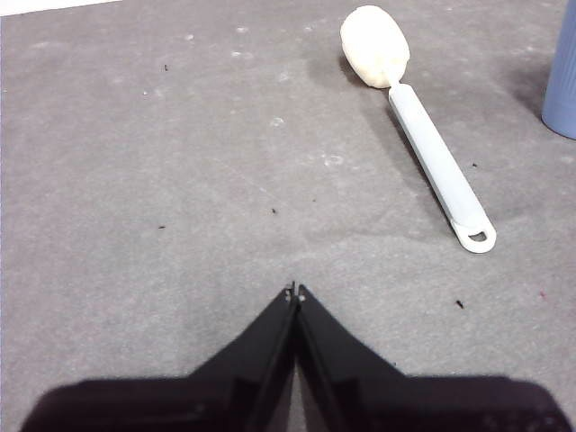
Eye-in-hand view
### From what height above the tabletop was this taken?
about 7.2 inches

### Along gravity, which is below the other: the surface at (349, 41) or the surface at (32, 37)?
the surface at (32, 37)

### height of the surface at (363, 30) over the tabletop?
about 1.7 inches

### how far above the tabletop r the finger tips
about 2.8 inches

